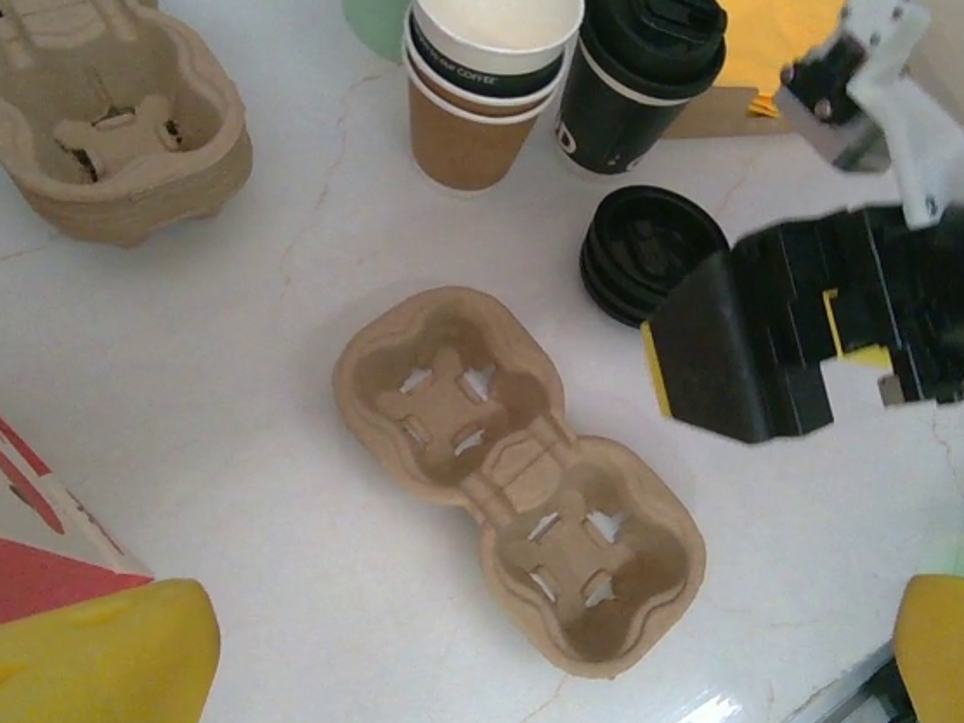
Q1. Suppose the picture is shown in a mirror. Does the takeout coffee then appear on the left?
a: no
b: yes
A1. b

Q2. If the photo were read like a map with north at the top, which of the two-cup pulp carrier or the takeout coffee would be further south?
a: the two-cup pulp carrier
b: the takeout coffee
A2. a

Q3. Reading the photo right to left like a line of Arabic text, do you come to the takeout coffee before or after the photo's centre?
a: after
b: before
A3. b

